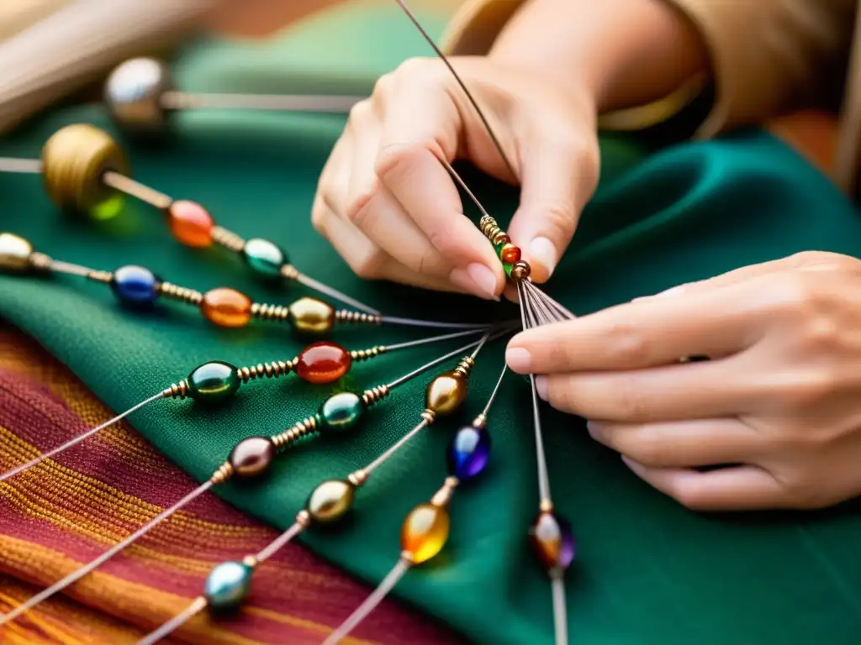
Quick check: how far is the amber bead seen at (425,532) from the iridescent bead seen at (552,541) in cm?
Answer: It's about 2.1 cm.
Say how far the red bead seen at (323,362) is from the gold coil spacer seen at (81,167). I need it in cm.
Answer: They're about 8.7 cm apart.
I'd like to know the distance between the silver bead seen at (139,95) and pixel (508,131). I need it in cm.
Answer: That's roughly 10.4 cm.
